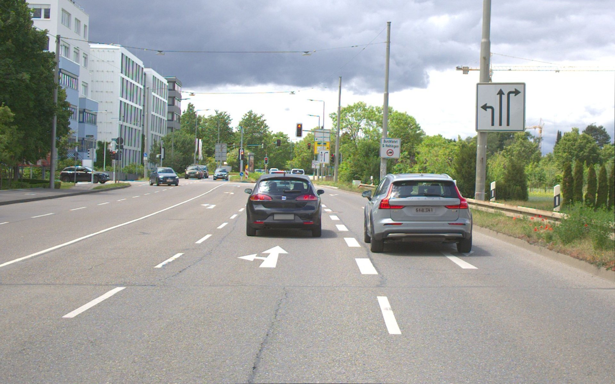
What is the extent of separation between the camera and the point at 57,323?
1081 cm

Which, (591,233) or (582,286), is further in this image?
(591,233)

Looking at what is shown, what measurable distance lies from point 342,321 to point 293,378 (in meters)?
2.99

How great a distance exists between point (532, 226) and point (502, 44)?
11.1m

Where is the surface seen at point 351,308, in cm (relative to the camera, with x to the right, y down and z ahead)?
(51, 132, 1215)

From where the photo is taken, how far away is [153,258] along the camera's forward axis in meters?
18.7

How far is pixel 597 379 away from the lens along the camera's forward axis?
815 cm

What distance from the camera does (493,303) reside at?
1265cm

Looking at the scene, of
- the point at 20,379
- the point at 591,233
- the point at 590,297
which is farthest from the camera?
the point at 591,233

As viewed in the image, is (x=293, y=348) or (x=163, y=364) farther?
(x=293, y=348)

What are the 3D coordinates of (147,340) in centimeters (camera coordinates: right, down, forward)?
(-141, 135, 982)

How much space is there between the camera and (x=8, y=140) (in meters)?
57.8

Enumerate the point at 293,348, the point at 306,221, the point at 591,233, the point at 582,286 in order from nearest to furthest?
1. the point at 293,348
2. the point at 582,286
3. the point at 591,233
4. the point at 306,221

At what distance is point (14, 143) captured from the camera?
58.2m

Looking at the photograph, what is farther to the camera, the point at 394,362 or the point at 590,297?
the point at 590,297

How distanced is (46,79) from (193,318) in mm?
53765

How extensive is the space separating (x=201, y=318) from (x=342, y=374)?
3188 millimetres

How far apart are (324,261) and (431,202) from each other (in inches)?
84.4

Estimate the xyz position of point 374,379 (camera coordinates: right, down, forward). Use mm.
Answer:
(511, 1415, 8156)

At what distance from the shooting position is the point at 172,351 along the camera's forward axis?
923cm

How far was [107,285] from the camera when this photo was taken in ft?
47.2

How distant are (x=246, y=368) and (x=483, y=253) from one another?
11765 millimetres

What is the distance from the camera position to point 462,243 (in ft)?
63.1
